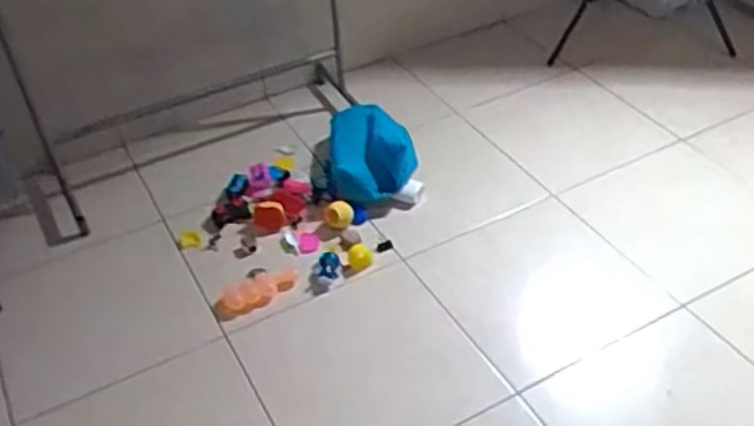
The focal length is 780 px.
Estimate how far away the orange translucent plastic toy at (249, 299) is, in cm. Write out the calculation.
Endpoints: (214, 314), (294, 271)
Physical size ≈ 19.4 cm
Size in the image = √((294 − 214)² + (314 − 271)²) = 91 px
Distance from the camera = focal length × physical size / size in the image = 780 × 19.4 / 91 = 166.3 cm
